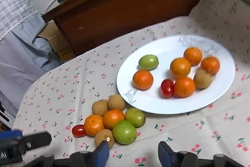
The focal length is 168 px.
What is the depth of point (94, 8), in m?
0.40
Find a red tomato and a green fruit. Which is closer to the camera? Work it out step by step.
Red tomato: pixel (79, 130), depth ≈ 24.9 cm
Green fruit: pixel (148, 62), depth ≈ 28.6 cm
Depths: 24.9 < 28.6
Answer: red tomato
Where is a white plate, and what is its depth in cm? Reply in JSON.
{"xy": [225, 89], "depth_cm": 20.6}
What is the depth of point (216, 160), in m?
0.08
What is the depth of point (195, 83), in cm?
22.3
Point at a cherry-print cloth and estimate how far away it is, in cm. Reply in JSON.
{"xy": [247, 134], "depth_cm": 16.5}
